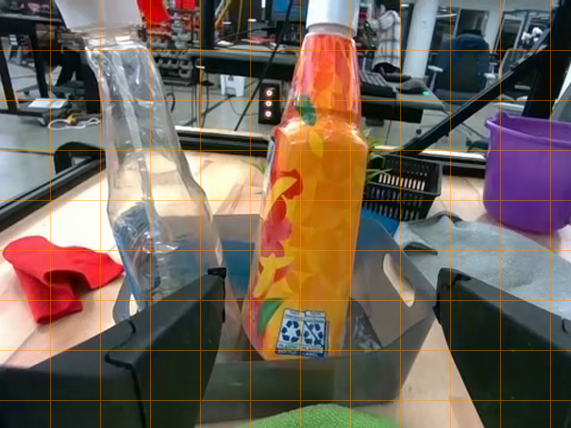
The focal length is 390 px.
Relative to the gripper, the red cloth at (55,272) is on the left.
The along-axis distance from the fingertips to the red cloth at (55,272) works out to 7.2 inches.
